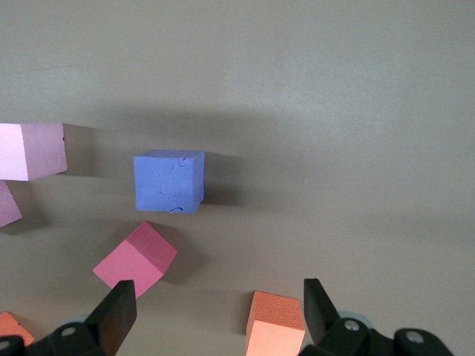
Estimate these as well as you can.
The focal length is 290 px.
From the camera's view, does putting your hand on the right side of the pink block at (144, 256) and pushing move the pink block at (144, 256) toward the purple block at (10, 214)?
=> yes
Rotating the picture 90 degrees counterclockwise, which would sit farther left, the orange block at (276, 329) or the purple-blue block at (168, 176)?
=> the purple-blue block
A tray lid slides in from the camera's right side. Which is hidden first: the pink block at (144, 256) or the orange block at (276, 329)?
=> the orange block
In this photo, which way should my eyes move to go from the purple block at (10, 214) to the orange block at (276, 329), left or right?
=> right
